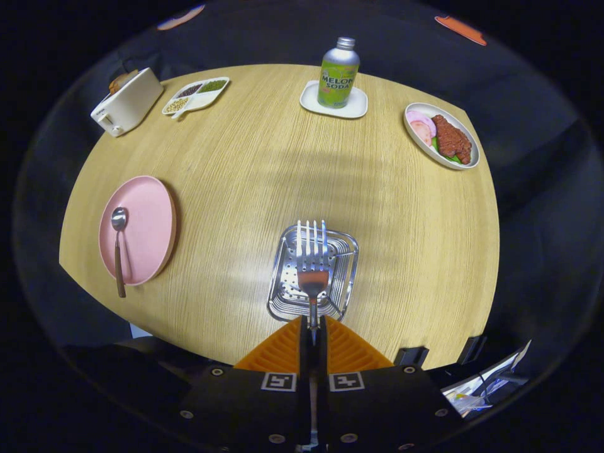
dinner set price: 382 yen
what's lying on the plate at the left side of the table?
a spoon
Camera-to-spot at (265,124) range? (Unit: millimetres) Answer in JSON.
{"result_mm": 343}
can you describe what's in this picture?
a gripper holds a fork over a metal tray on a light wooden table, with a pink plate and spoon, a melon soda bottle on a white dish, a bowl of food, a divided dish and a white container around it.
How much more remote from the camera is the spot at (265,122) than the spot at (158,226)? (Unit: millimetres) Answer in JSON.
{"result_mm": 56}
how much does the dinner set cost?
382 yen
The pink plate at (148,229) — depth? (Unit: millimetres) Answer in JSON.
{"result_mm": 289}
